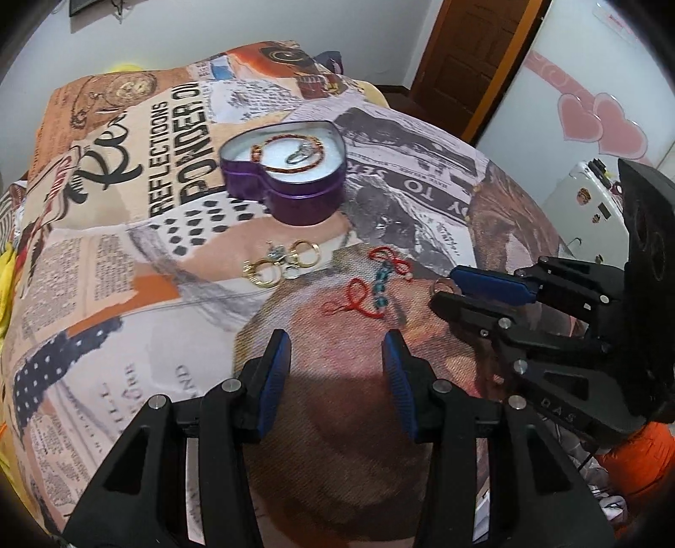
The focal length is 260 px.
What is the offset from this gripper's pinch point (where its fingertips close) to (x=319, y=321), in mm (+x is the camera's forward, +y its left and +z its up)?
(6, 10, 8)

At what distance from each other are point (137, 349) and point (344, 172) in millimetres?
162

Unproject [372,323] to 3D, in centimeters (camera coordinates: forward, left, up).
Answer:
(13.9, -1.9, -2.8)

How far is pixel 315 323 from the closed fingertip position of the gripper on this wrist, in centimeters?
1.5

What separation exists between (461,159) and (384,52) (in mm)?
1905

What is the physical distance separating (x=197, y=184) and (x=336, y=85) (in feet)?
1.199

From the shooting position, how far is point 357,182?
7.96 inches

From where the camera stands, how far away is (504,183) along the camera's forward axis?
0.258 meters

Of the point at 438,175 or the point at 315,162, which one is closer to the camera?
the point at 315,162

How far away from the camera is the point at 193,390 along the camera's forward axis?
0.089 metres

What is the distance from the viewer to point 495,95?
774mm

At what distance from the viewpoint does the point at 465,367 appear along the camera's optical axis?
126 millimetres

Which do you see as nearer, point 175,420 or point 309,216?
point 175,420

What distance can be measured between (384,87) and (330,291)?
2229mm

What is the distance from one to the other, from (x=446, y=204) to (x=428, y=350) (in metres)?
0.125

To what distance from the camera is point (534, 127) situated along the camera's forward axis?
726 mm

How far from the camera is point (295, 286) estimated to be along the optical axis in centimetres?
15.0

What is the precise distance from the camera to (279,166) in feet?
0.577

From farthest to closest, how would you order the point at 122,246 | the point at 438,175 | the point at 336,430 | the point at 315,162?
the point at 438,175 > the point at 315,162 > the point at 122,246 > the point at 336,430

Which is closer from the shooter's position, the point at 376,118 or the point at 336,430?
the point at 336,430

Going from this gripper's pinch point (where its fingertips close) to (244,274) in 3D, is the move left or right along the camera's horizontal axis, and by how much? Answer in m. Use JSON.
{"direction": "left", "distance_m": 0.055}

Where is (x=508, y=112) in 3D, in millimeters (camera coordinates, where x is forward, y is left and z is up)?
(801, -751, 705)

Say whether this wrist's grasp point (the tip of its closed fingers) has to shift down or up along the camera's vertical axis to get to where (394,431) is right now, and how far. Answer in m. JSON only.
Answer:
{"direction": "down", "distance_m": 0.040}

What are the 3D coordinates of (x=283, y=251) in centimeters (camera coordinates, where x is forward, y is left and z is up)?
(16.1, 3.5, 1.3)

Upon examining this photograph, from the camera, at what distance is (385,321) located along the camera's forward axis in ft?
0.462

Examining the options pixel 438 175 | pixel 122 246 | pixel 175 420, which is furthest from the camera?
pixel 438 175

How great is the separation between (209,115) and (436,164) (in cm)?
26.1
